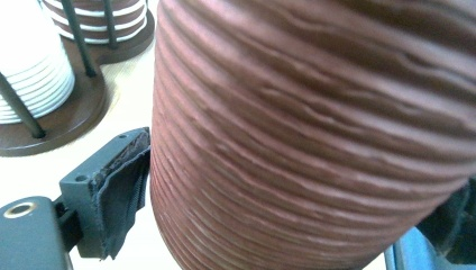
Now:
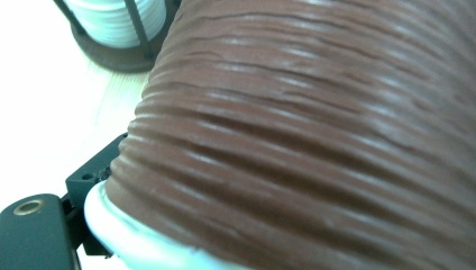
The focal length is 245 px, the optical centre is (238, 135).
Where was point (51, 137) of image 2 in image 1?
out of view
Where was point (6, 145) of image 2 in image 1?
out of view
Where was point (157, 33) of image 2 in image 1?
[57, 107]
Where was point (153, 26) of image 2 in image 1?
[49, 100]
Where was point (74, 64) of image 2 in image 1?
out of view
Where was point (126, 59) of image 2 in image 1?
[3, 138]
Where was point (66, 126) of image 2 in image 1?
out of view
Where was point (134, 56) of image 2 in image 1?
[16, 135]
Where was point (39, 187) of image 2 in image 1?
out of view
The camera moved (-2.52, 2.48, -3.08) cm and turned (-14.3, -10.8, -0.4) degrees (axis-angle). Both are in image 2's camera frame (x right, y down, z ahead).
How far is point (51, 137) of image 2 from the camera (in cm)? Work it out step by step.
Same point in image 1: out of view, so can't triangulate
Depth by eye ≈ 20.0 cm
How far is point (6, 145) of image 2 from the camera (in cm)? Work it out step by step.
Same point in image 1: out of view, so can't triangulate
Depth by eye ≈ 19.4 cm
